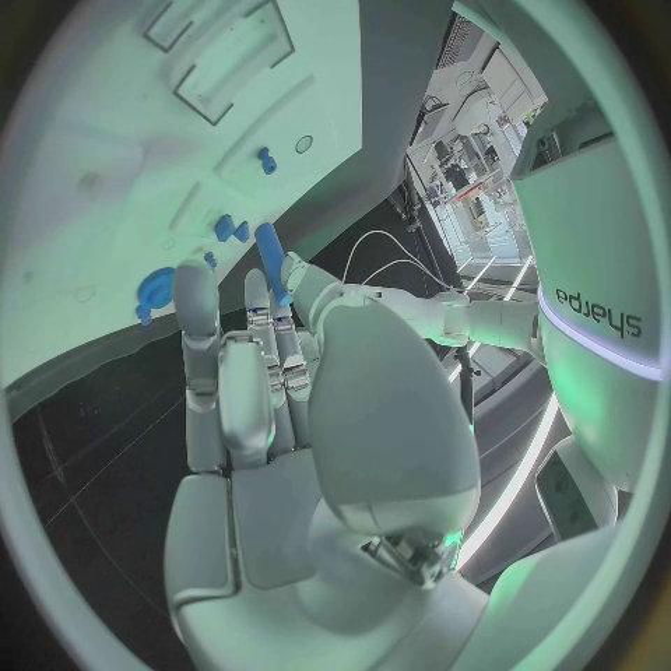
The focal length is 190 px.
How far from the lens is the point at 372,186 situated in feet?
1.403

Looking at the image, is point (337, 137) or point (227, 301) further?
point (227, 301)

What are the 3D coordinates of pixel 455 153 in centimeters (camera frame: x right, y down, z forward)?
(180.4, -207.6, 183.1)

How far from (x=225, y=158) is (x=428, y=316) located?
16.73 inches

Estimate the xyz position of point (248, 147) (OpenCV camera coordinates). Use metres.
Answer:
(-0.074, -0.137, 0.130)

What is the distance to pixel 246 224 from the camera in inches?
8.80

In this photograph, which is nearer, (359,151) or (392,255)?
(359,151)

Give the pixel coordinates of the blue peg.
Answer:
(269, 260)

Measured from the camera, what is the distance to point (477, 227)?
2.171 meters

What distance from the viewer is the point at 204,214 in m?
0.163

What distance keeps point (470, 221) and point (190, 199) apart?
3.326 meters

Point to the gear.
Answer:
[155, 290]

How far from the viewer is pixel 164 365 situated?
614mm

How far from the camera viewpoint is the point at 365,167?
1.025 ft

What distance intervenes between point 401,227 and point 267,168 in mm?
629

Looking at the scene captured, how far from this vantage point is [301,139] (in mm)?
160

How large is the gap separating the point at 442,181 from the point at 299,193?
2827 millimetres

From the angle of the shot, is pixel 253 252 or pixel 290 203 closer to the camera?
pixel 290 203

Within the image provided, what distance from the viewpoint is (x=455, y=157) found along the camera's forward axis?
1864mm
